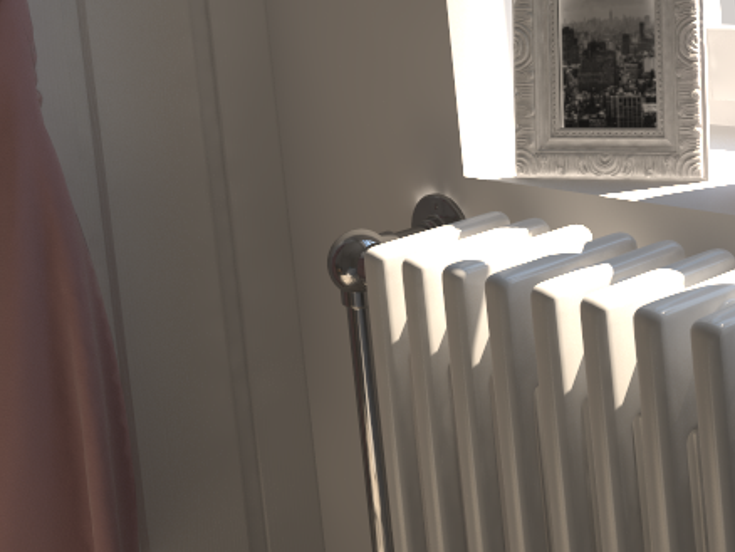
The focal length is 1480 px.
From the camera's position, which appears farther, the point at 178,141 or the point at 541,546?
the point at 178,141

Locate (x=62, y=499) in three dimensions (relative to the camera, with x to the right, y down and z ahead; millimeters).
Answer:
(-273, 195, 1427)

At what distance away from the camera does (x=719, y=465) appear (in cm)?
92

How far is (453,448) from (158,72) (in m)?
0.50

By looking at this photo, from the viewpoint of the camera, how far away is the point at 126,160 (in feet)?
4.70

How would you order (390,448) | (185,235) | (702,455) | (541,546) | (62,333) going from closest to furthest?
1. (702,455)
2. (541,546)
3. (390,448)
4. (62,333)
5. (185,235)

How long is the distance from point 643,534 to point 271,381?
0.60 m

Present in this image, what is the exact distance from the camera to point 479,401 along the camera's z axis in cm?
110

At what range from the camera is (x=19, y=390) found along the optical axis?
1.38 meters

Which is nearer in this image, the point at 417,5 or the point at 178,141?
the point at 417,5

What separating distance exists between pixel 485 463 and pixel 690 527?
19 cm

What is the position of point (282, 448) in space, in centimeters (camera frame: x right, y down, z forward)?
(-9, 17, 159)

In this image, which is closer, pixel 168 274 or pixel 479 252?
pixel 479 252

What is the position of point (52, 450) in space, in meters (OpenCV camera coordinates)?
(-0.28, 0.15, 1.41)

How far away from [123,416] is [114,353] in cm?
6

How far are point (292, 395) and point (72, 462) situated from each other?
26 cm

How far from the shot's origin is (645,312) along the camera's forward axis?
936mm

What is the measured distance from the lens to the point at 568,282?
101 cm

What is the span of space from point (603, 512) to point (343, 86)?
56 centimetres

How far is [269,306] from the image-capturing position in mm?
1557

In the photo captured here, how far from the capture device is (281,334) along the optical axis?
1.57m

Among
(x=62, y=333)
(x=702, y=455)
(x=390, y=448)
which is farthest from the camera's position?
(x=62, y=333)

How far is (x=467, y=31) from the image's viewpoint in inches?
50.6
